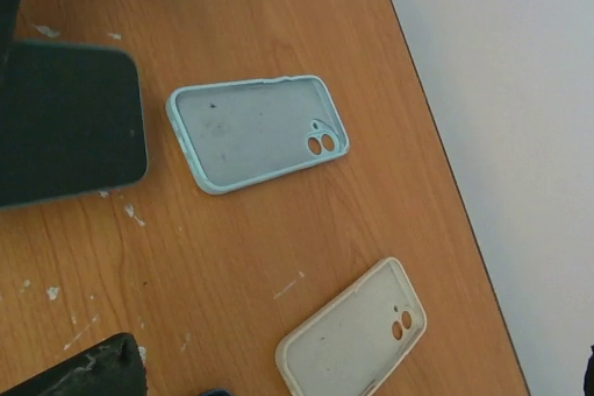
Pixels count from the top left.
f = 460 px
From the jaws, how far left or right is the empty beige case near 352,346?
left by 0.008 meters
Is the empty light blue case near 256,131 further left than the gripper is?
1: No
2: Yes
2
Give the along-axis distance from the fingertip plane to the empty beige case near 352,346.
1: 0.090 meters
2: 0.190 meters
2
